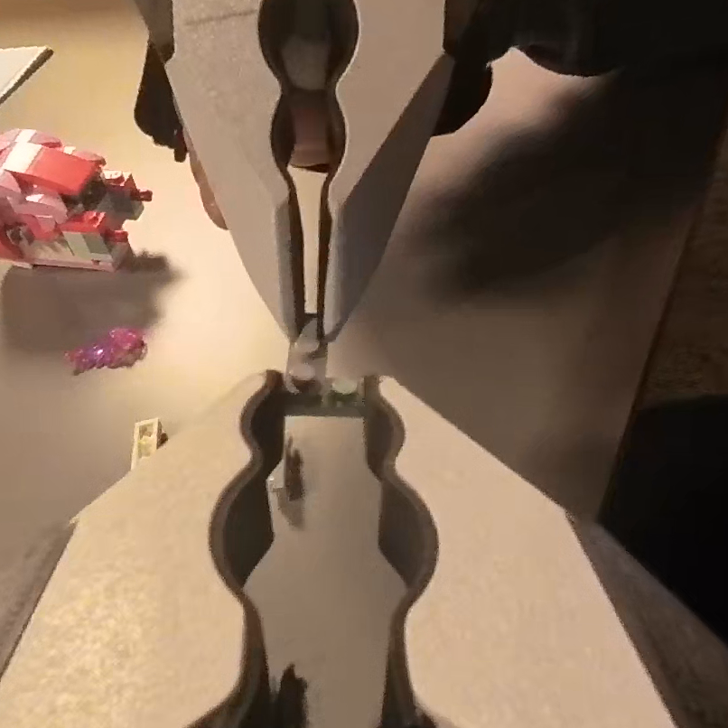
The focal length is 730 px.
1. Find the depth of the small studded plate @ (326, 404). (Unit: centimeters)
~14.3cm
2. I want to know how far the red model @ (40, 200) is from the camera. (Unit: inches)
~10.4in
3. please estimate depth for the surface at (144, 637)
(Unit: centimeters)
~7.4cm
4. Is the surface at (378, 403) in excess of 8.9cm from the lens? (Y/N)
Y
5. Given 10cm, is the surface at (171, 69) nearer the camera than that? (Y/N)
N
